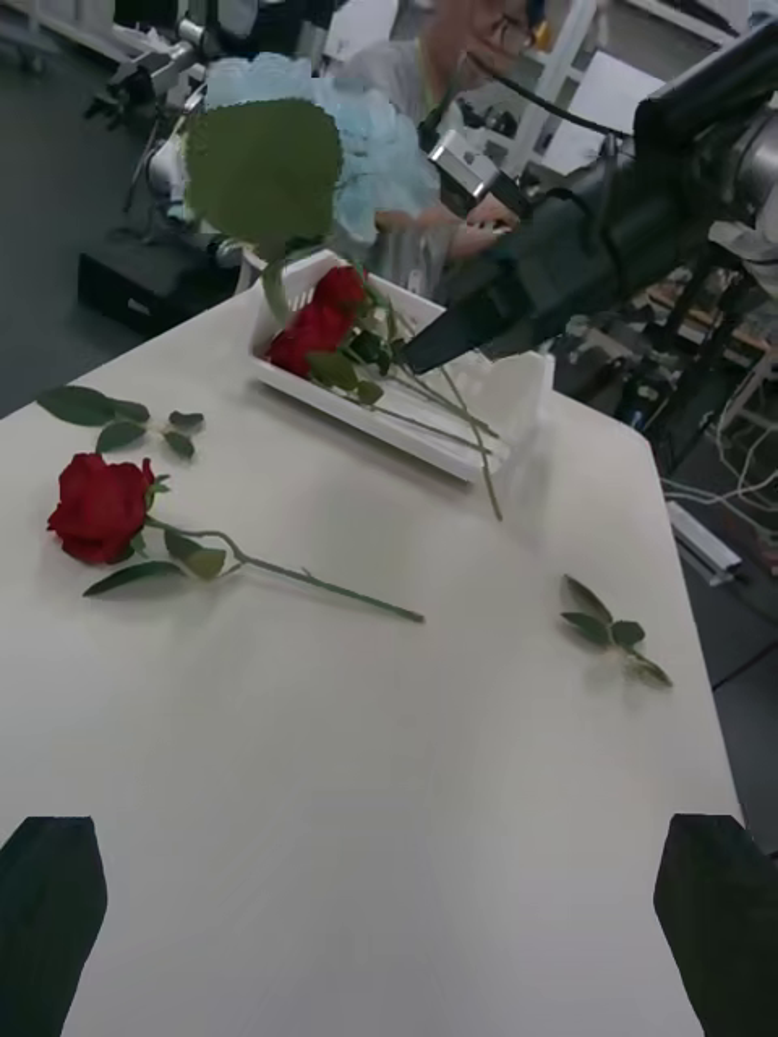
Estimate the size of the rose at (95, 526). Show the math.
Real size ≈ 7.4 cm
Endpoints: (88, 561), (109, 466)
Apparent size = √((109 − 88)² + (561 − 466)²) = 97 px
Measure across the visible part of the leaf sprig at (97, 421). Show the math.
Real size ≈ 13.6 cm
Endpoints: (45, 409), (192, 443)
Apparent size = √((192 − 45)² + (443 − 409)²) = 151 px
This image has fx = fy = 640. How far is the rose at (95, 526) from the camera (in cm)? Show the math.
Depth = focal length × real size ÷ apparent size = 640 × 7.4 ÷ 97 = 48.8 cm
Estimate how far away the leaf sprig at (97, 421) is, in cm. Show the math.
Depth = focal length × real size ÷ apparent size = 640 × 13.6 ÷ 151 = 57.6 cm
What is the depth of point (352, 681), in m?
0.484
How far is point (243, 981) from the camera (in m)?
0.315
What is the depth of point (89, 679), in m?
0.408
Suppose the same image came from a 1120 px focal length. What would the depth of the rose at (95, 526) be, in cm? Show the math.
Depth = focal length × real size ÷ apparent size = 1120 × 7.4 ÷ 97 = 85.4 cm
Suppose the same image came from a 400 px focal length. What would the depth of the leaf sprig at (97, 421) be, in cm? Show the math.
Depth = focal length × real size ÷ apparent size = 400 × 13.6 ÷ 151 = 36.0 cm
